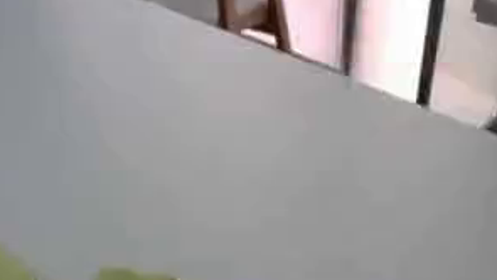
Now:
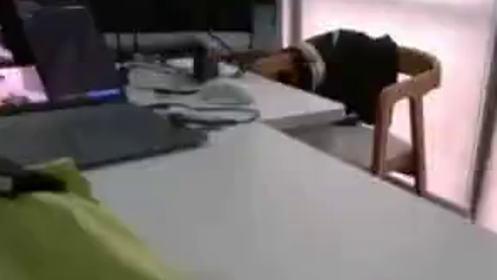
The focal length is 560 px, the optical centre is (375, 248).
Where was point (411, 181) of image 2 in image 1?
[272, 38]
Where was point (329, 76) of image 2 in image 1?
out of view
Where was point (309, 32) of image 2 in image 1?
out of view
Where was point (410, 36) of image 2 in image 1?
out of view
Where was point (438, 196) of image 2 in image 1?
[307, 56]
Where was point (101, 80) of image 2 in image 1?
out of view
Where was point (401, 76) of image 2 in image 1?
out of view
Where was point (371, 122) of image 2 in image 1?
out of view
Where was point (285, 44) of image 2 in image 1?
out of view
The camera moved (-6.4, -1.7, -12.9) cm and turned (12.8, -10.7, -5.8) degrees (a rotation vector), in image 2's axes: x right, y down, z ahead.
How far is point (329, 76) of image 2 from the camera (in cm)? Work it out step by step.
Match in image 1: out of view, so can't triangulate
Depth by eye ≈ 201.4 cm
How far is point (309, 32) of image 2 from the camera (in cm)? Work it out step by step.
Match in image 1: out of view, so can't triangulate
Depth by eye ≈ 264.9 cm
